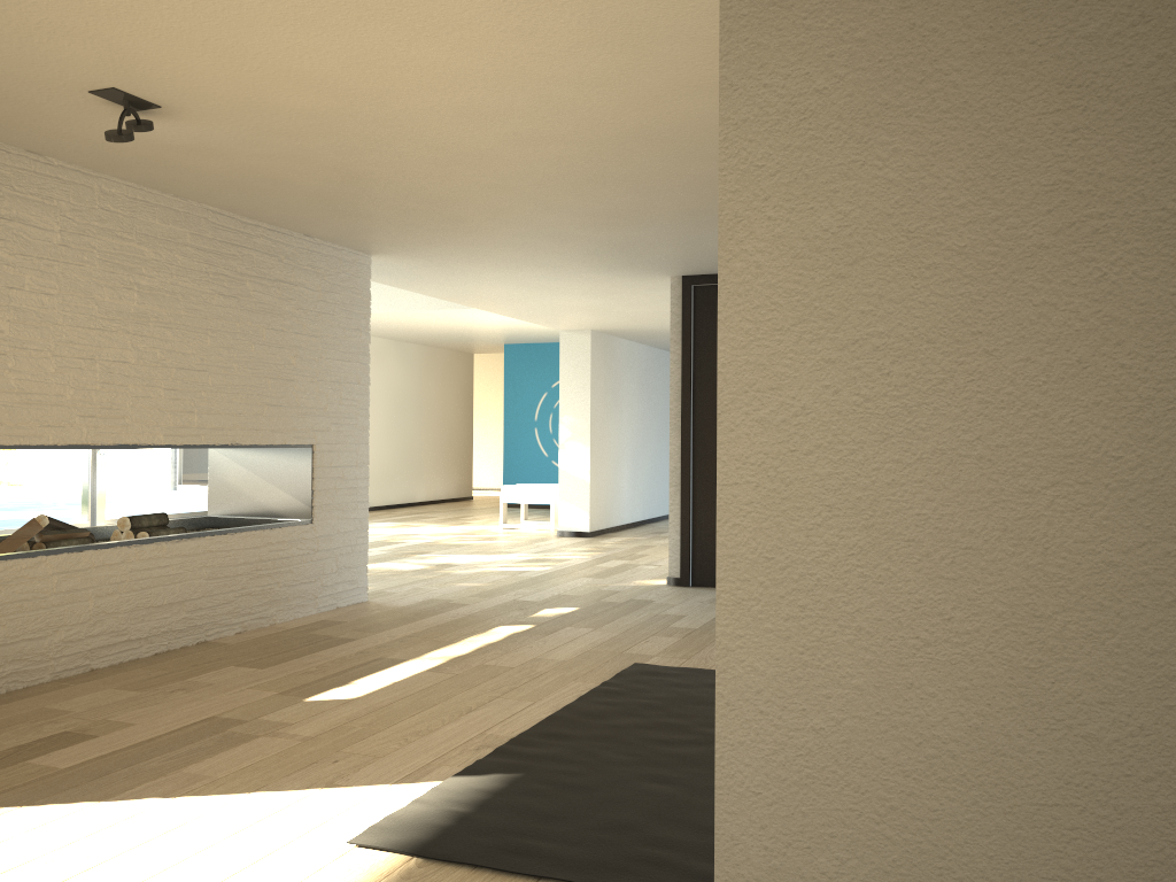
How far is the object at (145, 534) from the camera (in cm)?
471.4
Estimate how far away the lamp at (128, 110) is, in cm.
315.4
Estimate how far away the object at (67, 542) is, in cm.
419.5
